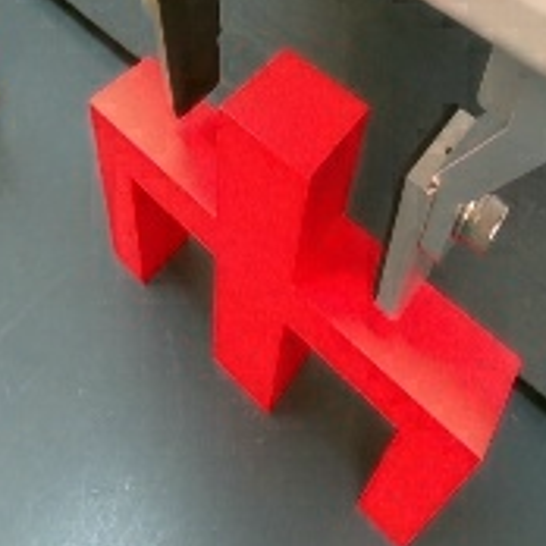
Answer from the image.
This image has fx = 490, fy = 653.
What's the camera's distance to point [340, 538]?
181 mm

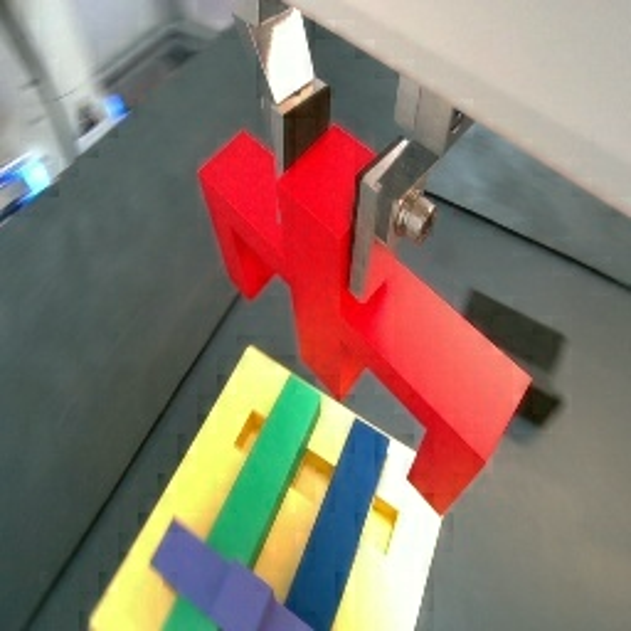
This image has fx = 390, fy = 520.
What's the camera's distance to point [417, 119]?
104 mm

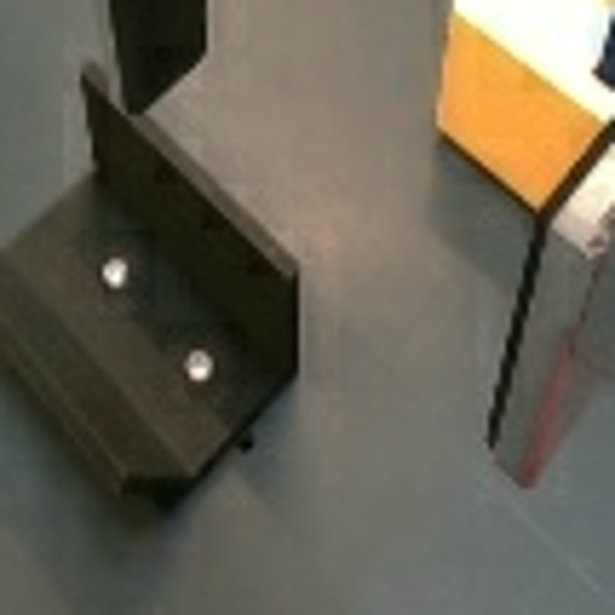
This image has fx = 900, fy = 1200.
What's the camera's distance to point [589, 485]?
338 mm

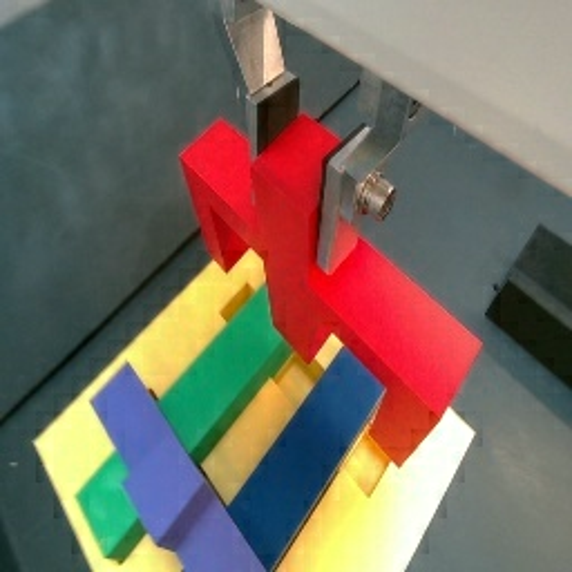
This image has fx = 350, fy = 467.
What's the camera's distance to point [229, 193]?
175 mm

